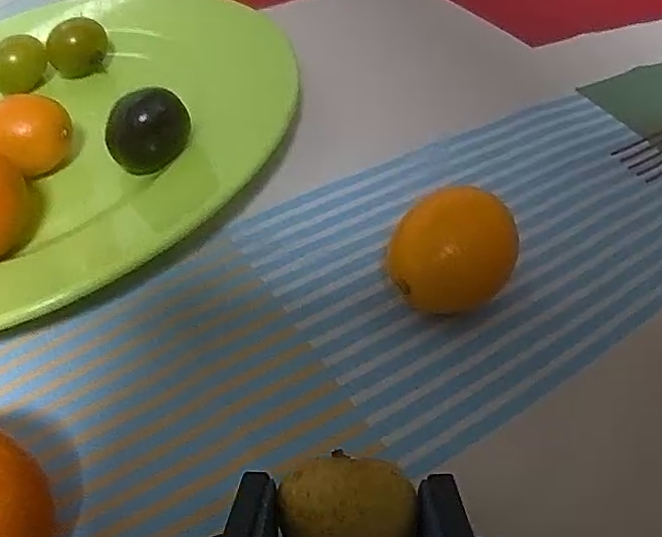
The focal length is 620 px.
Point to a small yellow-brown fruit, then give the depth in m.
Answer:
[347, 525], 0.099 m

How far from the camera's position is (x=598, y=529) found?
0.124 meters

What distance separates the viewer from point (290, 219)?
19.3 cm

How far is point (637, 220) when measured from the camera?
0.195 m

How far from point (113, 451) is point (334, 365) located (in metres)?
0.060

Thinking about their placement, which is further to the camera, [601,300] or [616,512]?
[601,300]

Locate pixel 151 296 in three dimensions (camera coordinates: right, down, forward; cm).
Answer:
(-5.2, 0.8, 17.3)

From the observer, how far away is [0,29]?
27.2 centimetres

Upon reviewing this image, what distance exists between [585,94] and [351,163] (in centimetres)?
11.8

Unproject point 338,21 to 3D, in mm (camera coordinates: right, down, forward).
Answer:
(3, -124, 292)

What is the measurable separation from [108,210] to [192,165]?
0.030 m

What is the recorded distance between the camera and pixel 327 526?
0.100 m

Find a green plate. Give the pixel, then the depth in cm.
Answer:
(214, 157), 19.3 cm

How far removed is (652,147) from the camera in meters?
0.225

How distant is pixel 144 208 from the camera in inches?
7.10

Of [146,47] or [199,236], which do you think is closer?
[199,236]

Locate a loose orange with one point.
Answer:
[452,262]

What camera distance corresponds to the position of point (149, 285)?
176 mm

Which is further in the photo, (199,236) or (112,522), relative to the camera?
(199,236)

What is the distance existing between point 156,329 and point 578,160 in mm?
161
